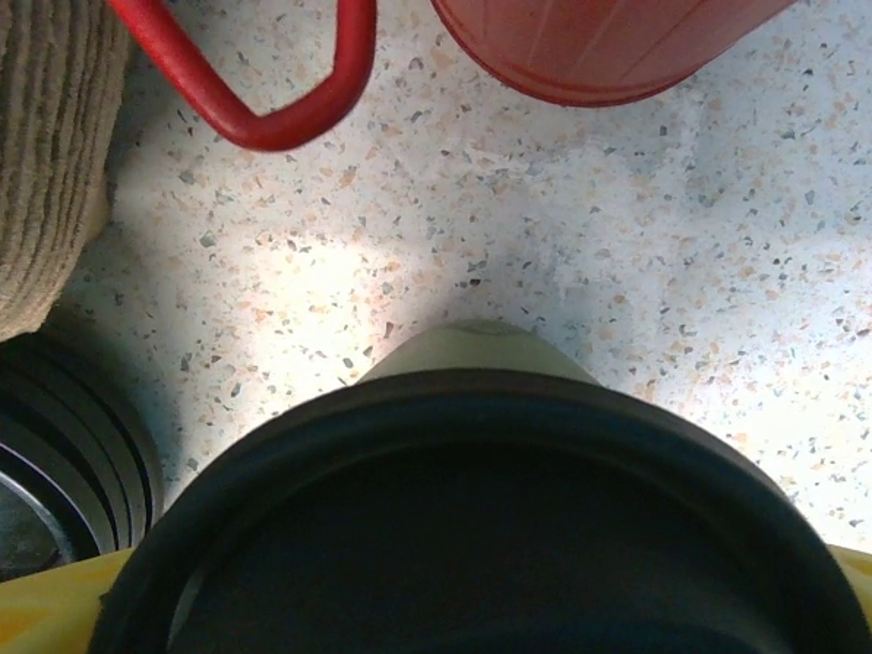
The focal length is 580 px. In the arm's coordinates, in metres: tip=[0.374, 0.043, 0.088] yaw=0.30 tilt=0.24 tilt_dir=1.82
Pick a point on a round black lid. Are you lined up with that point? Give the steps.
Round black lid: pixel (483, 542)
Going straight down, the gripper lands at: (473, 415)
Gap right in the image ≈ -0.001 m
Gap up in the image ≈ 0.027 m (as if seen from straight overhead; perspective puts the point's pixel below the landing spot)
Image right, in the arm's axes = (cos(yaw), sin(yaw)) = (cos(0.30), sin(0.30)) = (0.955, 0.296)
Image up, in the arm's axes = (-sin(yaw), cos(yaw)) = (-0.296, 0.955)
Move = gap right · image right + gap up · image up = -0.001 · (0.955, 0.296) + 0.027 · (-0.296, 0.955) = (-0.009, 0.025) m
Target = tip + move = (0.374, 0.043) + (-0.009, 0.025) = (0.365, 0.068) m
Length of the move = √((-0.009)² + 0.025²) = 0.027 m
Lined up (within 0.02 m)? 0.027 ≥ 0.02, so no
